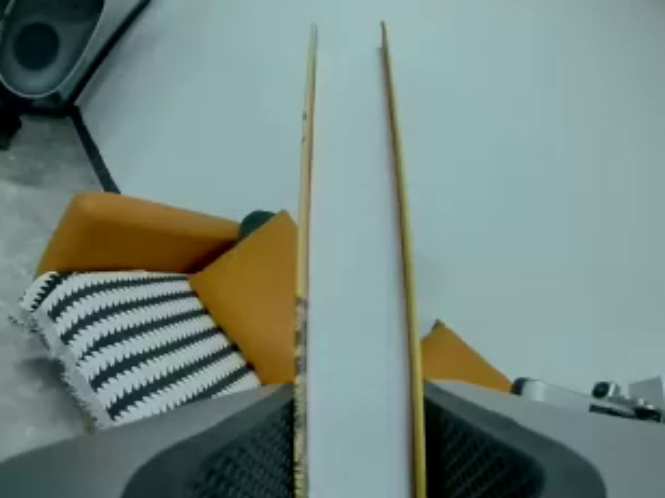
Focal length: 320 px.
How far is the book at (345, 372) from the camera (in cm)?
9.7
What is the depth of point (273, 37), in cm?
133.0
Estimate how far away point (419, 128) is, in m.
1.131
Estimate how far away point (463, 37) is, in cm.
114.0
